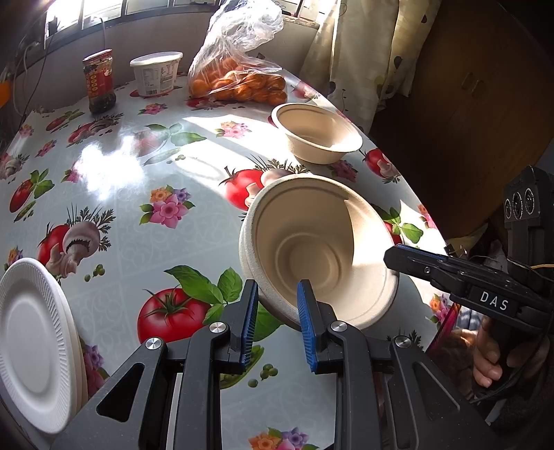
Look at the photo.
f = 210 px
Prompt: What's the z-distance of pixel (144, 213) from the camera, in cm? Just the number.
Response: 18.9

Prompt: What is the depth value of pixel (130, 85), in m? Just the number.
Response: 0.356

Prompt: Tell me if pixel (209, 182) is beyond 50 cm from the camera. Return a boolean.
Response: False

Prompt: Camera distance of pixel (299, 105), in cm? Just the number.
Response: 29.2

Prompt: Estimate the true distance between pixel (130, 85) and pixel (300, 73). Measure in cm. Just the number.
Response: 58.2

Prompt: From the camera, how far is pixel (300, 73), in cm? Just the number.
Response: 62.6

